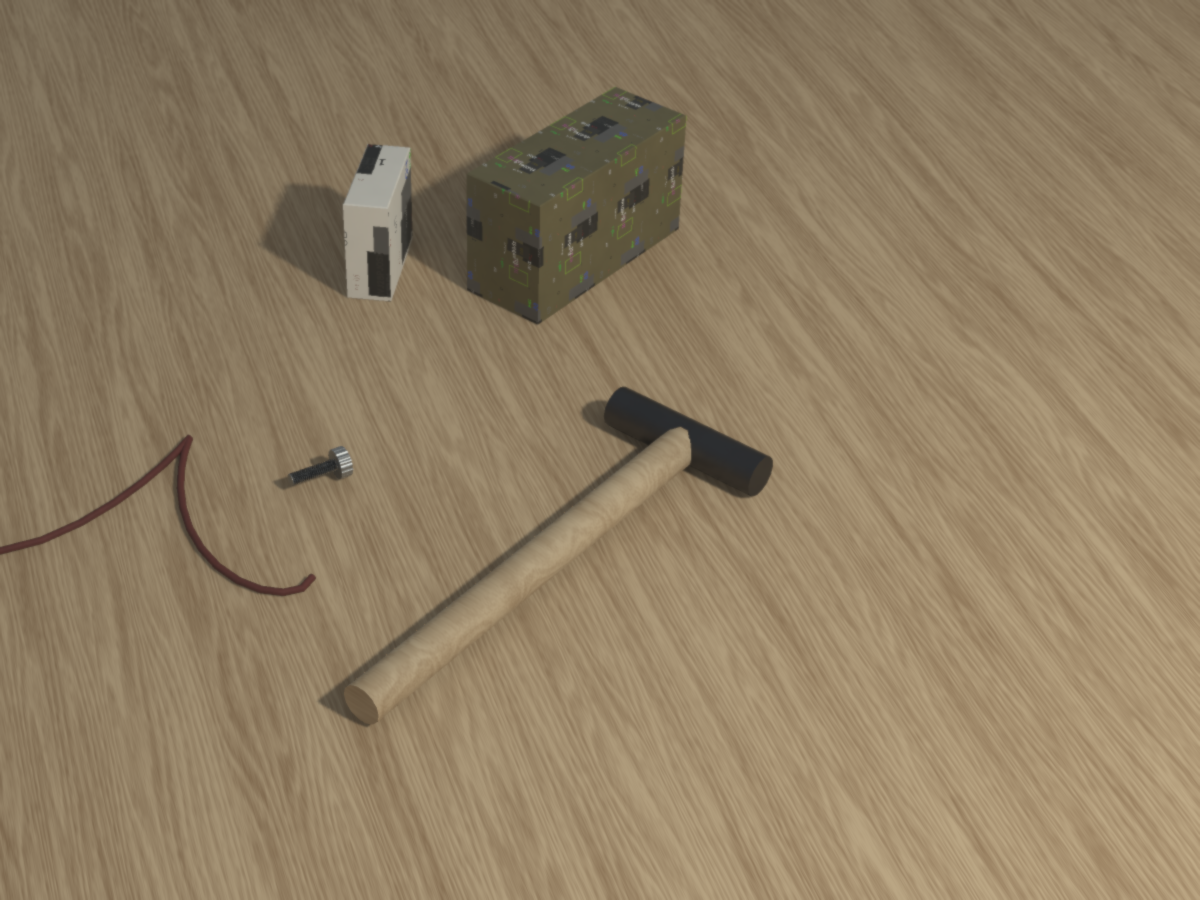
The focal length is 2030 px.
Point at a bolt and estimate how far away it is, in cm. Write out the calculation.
Position in the image: (334, 465)
Edges: (288, 479), (350, 459)
Span in pixels = √((350 - 288)² + (479 - 459)²) = 65 px
Physical span ≈ 3.9 cm
Depth = focal length · physical span / span in pixels = 2030 · 3.9 / 65 = 121.8 cm
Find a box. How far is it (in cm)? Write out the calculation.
Position in the image: (574, 203)
Edges: (467, 273), (685, 124)
Span in pixels = √((685 - 467)² + (273 - 124)²) = 264 px
Physical span ≈ 18.6 cm
Depth = focal length · physical span / span in pixels = 2030 · 18.6 / 264 = 143.0 cm
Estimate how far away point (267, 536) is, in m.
1.192
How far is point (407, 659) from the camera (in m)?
1.080
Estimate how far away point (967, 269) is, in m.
1.444
